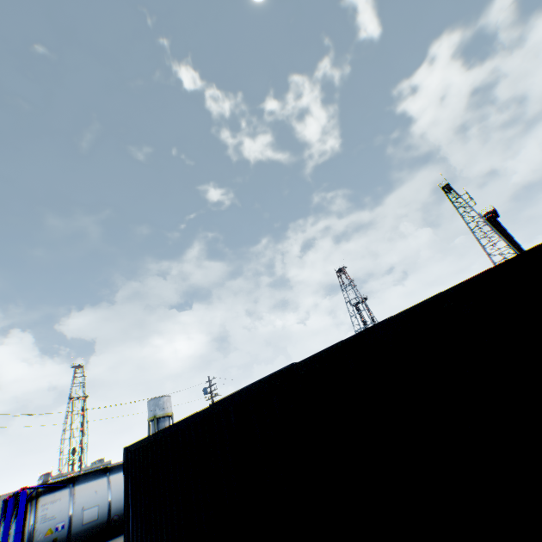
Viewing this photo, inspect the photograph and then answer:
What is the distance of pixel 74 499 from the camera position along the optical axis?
11.7 metres

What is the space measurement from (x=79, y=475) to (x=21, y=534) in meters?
2.57

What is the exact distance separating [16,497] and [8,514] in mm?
2638

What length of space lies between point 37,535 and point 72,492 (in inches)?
62.1

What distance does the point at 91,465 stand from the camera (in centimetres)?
6966

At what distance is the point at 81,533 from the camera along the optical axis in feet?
37.0

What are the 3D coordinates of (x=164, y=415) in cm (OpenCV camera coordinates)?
(-1864, 2805, 4656)

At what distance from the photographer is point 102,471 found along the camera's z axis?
43.0 ft

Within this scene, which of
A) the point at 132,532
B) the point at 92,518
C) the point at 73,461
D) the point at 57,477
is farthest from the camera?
the point at 73,461

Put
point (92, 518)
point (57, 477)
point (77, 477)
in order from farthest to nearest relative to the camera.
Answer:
point (57, 477), point (77, 477), point (92, 518)

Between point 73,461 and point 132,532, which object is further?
point 73,461

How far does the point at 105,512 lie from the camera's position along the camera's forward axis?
473 inches

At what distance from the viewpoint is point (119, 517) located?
1230 cm

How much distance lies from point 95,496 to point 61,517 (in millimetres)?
1318

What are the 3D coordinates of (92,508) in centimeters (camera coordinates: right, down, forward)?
(-814, 1149, 1183)

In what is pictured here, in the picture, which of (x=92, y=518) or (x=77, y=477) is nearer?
(x=92, y=518)

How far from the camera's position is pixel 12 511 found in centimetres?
1202

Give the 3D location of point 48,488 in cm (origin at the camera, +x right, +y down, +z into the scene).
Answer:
(-997, 1040, 1167)

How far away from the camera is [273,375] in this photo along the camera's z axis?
14.1 feet

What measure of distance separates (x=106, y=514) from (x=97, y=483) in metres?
1.40

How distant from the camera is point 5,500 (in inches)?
589

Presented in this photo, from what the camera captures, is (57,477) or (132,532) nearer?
(132,532)

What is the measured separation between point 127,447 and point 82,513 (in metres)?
7.96
